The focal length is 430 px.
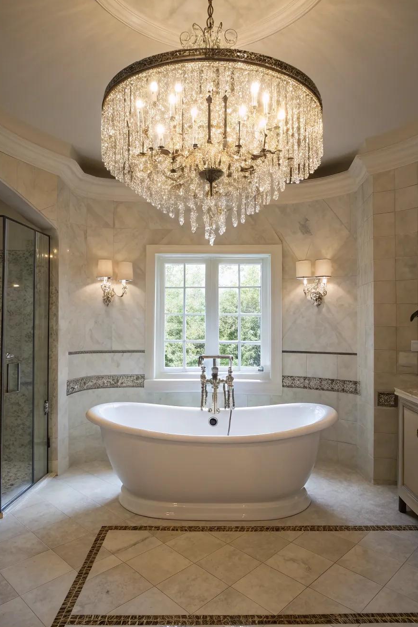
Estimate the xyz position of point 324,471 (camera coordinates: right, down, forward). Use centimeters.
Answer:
(102, 139, 379)

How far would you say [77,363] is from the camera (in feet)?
12.9

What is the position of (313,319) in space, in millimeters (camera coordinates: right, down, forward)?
(1004, 59, 4084)

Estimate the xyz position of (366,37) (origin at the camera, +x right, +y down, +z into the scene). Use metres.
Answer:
(0.80, -1.41, 2.13)

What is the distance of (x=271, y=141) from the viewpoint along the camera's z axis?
212 cm

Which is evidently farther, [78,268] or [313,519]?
[78,268]

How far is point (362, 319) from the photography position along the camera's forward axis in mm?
3754

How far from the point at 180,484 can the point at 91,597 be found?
0.88 metres

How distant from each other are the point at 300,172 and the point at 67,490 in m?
2.86

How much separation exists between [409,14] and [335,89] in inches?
28.7

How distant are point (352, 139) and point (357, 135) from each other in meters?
0.08

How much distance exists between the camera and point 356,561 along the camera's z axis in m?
2.39

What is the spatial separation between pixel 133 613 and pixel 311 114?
97.6 inches

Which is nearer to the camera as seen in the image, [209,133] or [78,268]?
[209,133]

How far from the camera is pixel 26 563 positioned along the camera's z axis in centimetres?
236

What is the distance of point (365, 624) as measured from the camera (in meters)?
1.89

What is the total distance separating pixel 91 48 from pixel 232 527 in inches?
116

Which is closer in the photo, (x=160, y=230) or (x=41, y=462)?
(x=41, y=462)

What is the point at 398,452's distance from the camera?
3.16 meters

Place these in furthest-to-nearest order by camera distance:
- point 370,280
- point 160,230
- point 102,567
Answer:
1. point 160,230
2. point 370,280
3. point 102,567

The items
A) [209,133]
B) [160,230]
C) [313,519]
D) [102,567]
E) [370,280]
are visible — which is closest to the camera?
[209,133]

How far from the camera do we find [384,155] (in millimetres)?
3369

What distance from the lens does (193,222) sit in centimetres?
243
